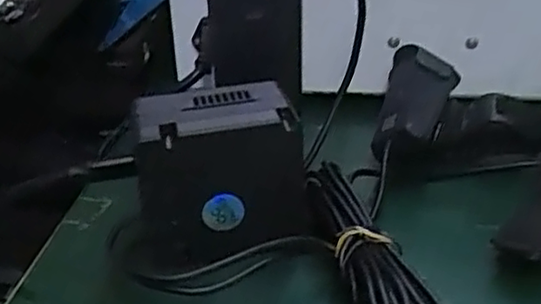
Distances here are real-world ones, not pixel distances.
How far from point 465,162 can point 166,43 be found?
0.711 ft

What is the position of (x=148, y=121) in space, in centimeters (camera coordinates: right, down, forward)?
(-5.5, -1.4, 30.6)

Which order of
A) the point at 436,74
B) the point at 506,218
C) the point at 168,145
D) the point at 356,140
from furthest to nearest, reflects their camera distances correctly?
the point at 356,140 > the point at 436,74 > the point at 506,218 > the point at 168,145

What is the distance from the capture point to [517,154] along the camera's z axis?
38.1 centimetres

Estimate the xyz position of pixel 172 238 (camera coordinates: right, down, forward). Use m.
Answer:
(-0.046, 0.041, 0.318)

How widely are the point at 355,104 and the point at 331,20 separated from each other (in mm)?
59

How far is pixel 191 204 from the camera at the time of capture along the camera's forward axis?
315 mm

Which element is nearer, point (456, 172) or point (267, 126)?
point (267, 126)

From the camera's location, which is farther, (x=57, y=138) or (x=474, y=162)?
(x=57, y=138)

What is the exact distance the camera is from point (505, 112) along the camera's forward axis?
14.65 inches

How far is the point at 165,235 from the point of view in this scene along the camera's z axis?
317 millimetres

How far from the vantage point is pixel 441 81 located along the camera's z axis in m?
0.392

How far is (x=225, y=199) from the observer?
313 millimetres

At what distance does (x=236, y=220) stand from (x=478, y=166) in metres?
0.153

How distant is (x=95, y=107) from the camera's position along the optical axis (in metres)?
0.465

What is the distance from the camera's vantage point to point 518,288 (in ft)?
0.985

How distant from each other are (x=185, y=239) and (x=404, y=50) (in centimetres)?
18.9

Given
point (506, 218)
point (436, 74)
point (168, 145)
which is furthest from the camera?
point (436, 74)

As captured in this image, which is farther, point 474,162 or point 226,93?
point 474,162

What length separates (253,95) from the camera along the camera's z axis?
32.4 cm

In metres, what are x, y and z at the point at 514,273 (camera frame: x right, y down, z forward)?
(0.107, 0.054, 0.306)

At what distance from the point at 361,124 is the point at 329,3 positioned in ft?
0.267

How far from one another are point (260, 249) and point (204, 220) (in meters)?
0.035
